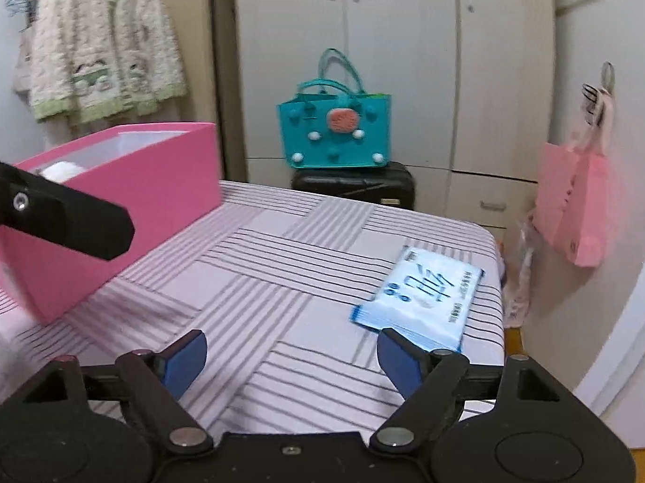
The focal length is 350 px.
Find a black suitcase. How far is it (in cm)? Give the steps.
Pixel: (389, 184)
Opposite edges: (303, 168), (414, 187)
Size in the image = √((414 − 303)² + (187 − 168)²) = 113 px
True size ≈ 31.6 cm
Depth = focal length × true size / size in the image = 350 × 31.6 / 113 = 97.9 cm
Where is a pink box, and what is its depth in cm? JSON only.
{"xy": [161, 171], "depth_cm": 34.5}
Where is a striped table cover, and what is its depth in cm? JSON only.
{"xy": [271, 273], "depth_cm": 31.9}
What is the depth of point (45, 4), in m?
0.625
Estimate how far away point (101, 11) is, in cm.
76.7
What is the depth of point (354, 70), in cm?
95.3
